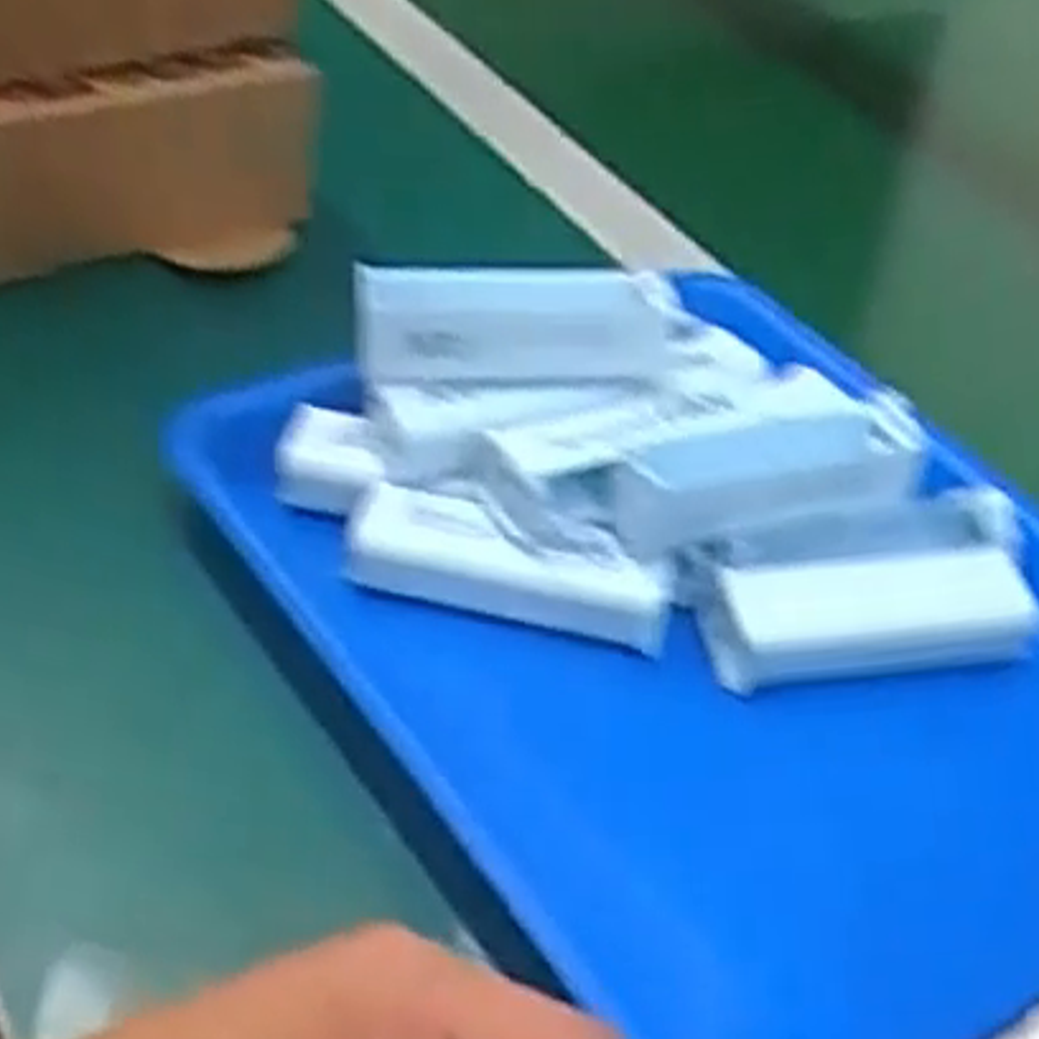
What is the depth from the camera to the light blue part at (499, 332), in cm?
54.6
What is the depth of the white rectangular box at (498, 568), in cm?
53.5
